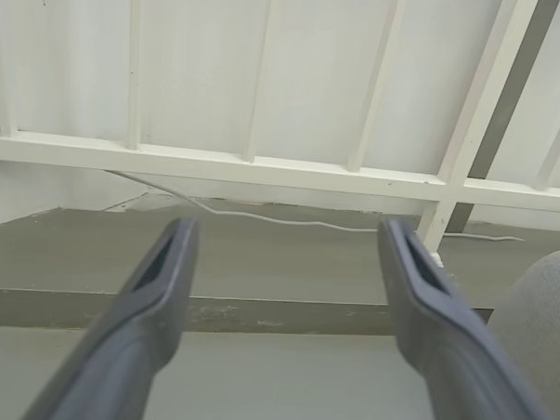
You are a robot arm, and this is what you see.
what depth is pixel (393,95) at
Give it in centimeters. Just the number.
100.5
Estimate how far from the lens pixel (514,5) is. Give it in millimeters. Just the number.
718
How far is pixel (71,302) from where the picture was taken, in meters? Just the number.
0.697
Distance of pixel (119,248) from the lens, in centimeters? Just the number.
80.3
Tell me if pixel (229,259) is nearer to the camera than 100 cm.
yes
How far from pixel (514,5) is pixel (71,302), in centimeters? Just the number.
84.1
